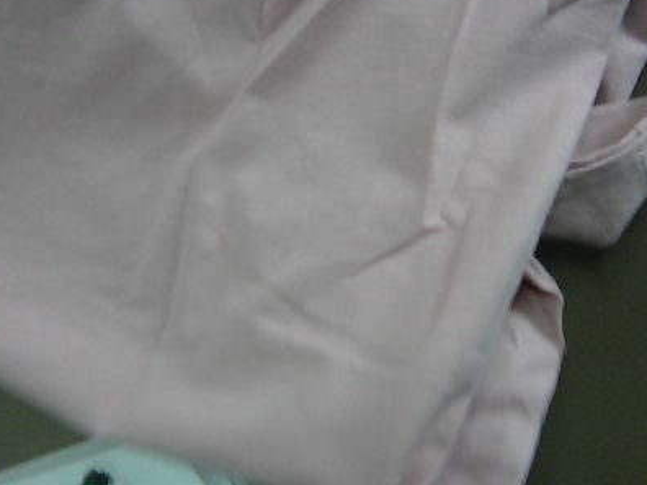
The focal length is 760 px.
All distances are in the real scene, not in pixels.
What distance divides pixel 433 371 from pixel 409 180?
0.188 feet

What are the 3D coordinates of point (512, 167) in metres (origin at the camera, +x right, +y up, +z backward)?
(0.054, 0.022, -0.215)

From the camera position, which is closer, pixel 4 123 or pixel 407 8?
pixel 407 8

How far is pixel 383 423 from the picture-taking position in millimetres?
214

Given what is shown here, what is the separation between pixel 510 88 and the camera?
215mm

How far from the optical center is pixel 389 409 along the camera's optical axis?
8.45 inches

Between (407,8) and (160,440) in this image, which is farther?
(160,440)

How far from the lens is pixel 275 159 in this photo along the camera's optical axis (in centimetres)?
24.2

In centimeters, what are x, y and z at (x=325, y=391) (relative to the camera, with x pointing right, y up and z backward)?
(0.1, -4.5, -22.8)

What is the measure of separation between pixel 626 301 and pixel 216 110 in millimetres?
150

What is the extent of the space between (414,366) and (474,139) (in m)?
0.068

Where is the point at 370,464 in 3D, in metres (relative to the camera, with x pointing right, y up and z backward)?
(0.013, -0.063, -0.214)

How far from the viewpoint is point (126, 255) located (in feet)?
0.881

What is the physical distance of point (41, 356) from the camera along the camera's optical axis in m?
0.278

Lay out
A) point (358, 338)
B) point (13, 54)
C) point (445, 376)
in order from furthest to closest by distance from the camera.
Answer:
point (13, 54), point (358, 338), point (445, 376)

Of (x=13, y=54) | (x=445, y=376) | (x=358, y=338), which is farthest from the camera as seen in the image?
(x=13, y=54)

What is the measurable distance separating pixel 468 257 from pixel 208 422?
10.1 cm

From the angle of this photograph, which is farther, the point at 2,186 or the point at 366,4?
the point at 2,186

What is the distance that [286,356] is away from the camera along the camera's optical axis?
0.236 m

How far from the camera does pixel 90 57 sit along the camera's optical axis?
246mm

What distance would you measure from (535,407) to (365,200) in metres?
0.078

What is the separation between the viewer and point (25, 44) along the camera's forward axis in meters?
0.248

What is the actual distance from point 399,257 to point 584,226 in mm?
59
